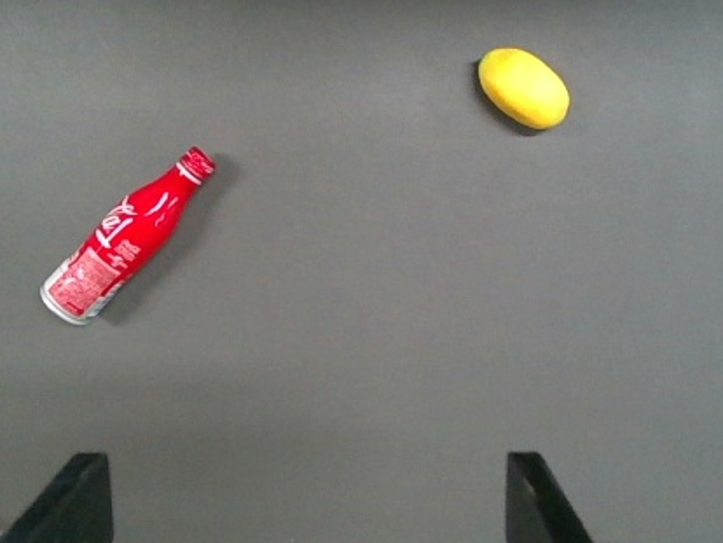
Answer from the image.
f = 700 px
Using depth, how far is the spot at pixel (222, 32) from the spot at pixel (552, 175) in meters? 0.303 meters
Q: distance between the spot at pixel (271, 383) and the spot at pixel (67, 538) in meters? 0.497 meters
What's farther from the viewpoint: the spot at pixel (67, 538) or the spot at pixel (420, 364)? The spot at pixel (420, 364)
At what distance from the camera does the spot at pixel (407, 325) appear in meters? 0.612 meters
How far does the camera sit from the spot at pixel (552, 175) in meters? 0.591 meters
Estimate how far from the lens the spot at pixel (633, 439) is. [meters] 0.640 meters
